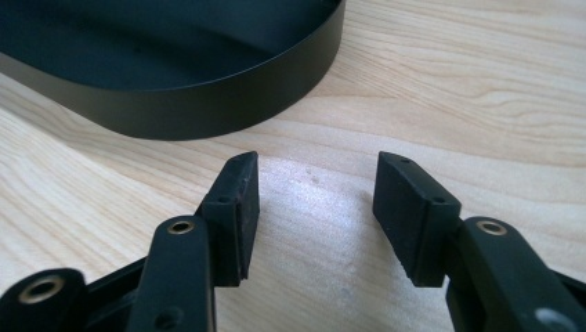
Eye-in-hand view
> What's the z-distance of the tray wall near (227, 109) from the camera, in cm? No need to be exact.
About 11 centimeters.
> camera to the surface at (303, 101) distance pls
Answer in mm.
About 136 millimeters.
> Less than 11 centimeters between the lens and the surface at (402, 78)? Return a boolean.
False
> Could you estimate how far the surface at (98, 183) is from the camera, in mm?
About 118 millimeters.
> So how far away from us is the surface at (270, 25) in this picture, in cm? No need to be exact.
About 16 centimeters.
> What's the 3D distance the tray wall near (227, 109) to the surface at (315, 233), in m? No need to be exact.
About 0.06 meters.
